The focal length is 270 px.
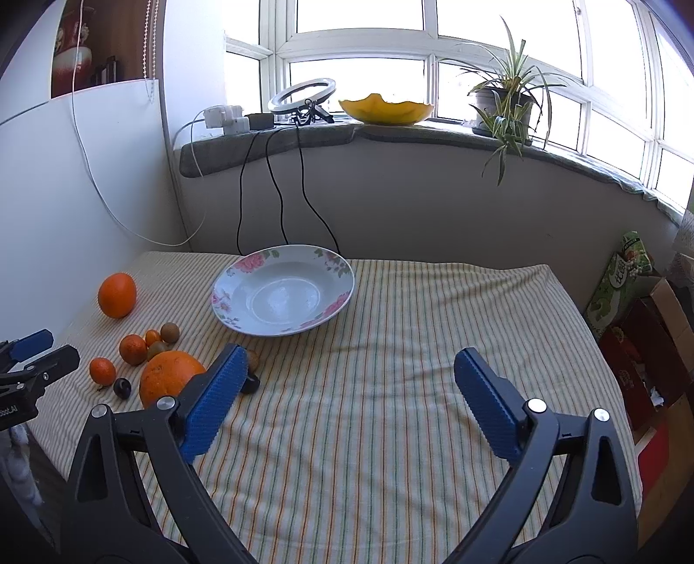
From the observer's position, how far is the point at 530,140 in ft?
1.337

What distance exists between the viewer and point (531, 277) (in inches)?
13.59

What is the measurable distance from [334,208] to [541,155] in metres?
0.447

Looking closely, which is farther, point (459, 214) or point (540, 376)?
point (459, 214)

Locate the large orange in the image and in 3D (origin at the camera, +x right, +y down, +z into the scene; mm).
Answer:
[170,378], at (-144, 84, 168)

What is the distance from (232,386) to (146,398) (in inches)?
5.78

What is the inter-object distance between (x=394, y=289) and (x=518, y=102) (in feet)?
1.323

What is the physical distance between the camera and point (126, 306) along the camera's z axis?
0.296 metres

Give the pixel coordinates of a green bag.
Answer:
(620,278)

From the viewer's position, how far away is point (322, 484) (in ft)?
0.503

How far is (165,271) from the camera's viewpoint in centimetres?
39.9

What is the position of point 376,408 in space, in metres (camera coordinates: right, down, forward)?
(0.025, 0.118, 0.212)

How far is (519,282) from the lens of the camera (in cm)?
33.7

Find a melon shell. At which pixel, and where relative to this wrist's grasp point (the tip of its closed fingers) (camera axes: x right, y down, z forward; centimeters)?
(385, 109), offset (6.5, -33.1, 28.3)

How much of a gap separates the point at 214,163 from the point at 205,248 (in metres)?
0.224

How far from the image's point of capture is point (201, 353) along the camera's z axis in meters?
0.262

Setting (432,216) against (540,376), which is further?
(432,216)

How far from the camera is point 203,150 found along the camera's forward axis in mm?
486

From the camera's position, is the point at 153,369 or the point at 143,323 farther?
the point at 143,323

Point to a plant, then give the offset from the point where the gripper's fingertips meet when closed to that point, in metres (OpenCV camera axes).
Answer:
(505, 102), offset (0.261, -0.322, 0.190)

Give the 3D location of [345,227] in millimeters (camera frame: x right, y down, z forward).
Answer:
(-6, -95, 552)
